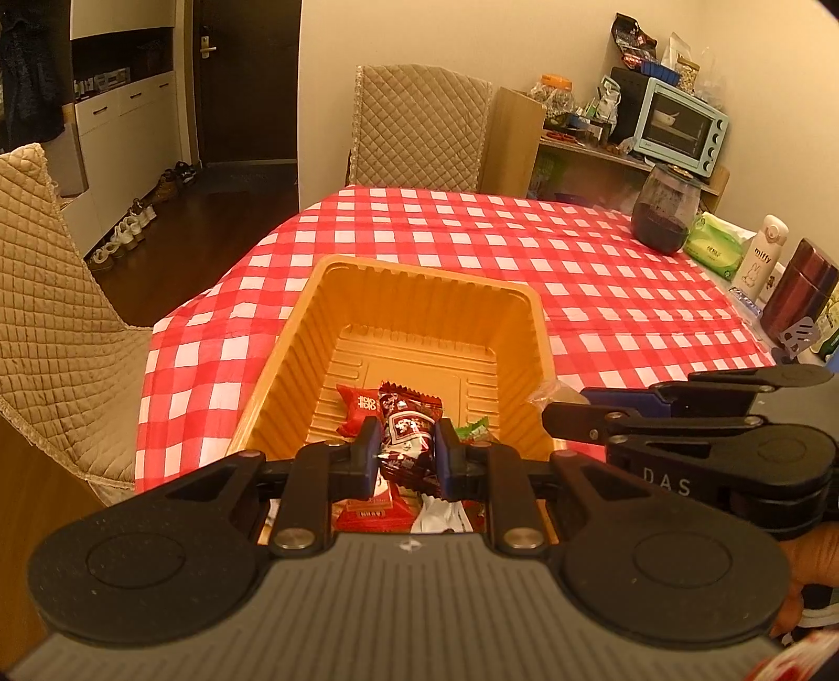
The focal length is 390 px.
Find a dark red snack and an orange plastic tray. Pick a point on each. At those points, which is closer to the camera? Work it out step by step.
Dark red snack: at (362, 403), depth ≈ 29.2 cm
Orange plastic tray: at (461, 339), depth ≈ 39.7 cm
Compare the depths: 29.2 < 39.7
Answer: dark red snack
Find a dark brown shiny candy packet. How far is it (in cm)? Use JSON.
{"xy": [409, 412], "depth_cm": 15.8}
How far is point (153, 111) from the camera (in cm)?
192.7
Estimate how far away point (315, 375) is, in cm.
32.6
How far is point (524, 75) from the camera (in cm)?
119.6
